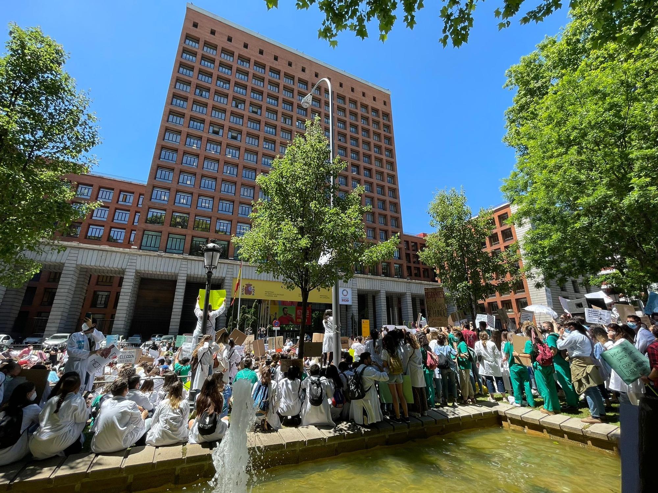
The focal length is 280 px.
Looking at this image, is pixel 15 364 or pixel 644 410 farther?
pixel 15 364

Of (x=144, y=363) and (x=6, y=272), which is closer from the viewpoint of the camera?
(x=144, y=363)

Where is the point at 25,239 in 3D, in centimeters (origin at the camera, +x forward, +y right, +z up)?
(1023, -1098, 26)

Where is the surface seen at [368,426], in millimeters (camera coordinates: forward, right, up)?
(6445, 911, -4114)

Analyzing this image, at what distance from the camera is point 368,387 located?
21.4ft

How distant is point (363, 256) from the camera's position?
10086mm

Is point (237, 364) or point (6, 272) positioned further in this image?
point (6, 272)

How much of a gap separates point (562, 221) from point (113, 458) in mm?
17787

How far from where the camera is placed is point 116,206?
144 feet

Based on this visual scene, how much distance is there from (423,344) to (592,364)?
12.0 feet

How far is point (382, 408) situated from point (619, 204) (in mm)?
12037

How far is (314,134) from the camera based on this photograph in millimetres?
11609

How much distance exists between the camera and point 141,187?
46.0 meters

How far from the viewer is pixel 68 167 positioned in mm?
11461

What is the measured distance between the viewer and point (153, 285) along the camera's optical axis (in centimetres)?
3888

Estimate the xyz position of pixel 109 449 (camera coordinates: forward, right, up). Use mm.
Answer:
(4836, -3751, -3470)

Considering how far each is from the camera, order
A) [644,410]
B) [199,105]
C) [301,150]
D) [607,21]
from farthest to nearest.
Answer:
[199,105] → [301,150] → [607,21] → [644,410]

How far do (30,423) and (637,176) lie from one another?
18.8m

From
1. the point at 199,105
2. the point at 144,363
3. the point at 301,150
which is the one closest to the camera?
the point at 144,363

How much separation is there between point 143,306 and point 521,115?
149ft

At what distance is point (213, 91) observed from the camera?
3975cm

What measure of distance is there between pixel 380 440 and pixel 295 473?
2099mm

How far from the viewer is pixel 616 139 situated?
1183 cm
